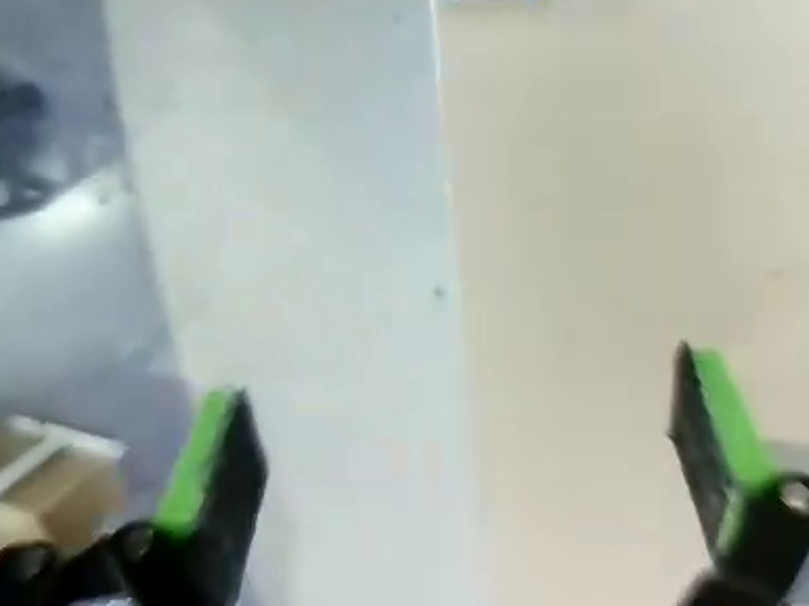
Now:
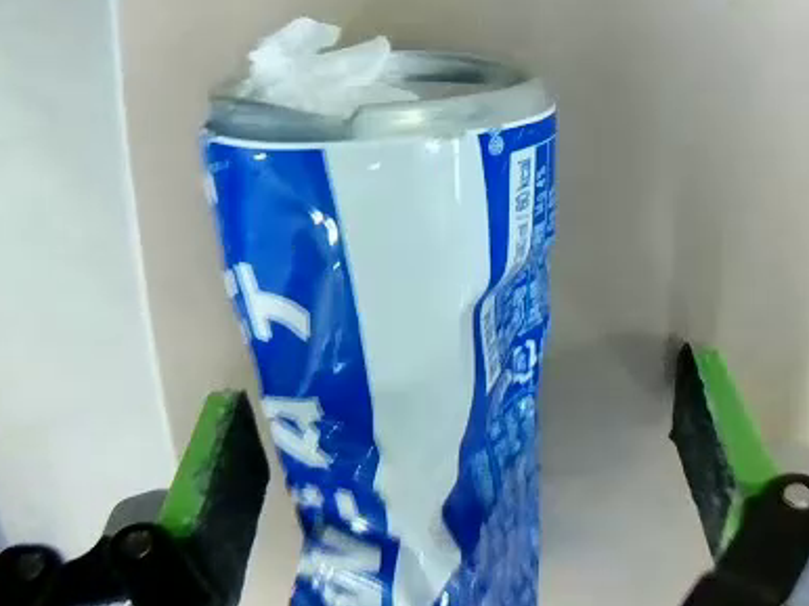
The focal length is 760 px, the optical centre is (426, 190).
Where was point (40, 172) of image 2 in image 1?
[269, 124]
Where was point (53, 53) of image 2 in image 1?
[280, 20]
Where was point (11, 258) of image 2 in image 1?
[240, 204]
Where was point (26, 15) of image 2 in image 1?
out of view
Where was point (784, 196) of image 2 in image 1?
out of view
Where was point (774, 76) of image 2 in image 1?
out of view
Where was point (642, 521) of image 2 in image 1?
out of view
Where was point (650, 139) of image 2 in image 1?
out of view
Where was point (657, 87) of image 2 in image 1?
out of view
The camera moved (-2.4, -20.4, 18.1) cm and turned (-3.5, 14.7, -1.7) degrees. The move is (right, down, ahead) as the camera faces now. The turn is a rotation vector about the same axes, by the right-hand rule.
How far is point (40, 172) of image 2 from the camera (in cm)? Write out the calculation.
Same point in image 1: (269, 124)
Lens distortion: too large to triangulate
Estimated depth ≈ 116.2 cm
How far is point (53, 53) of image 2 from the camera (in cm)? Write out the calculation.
Same point in image 1: (280, 20)
Lens distortion: too large to triangulate
Estimated depth ≈ 109.0 cm
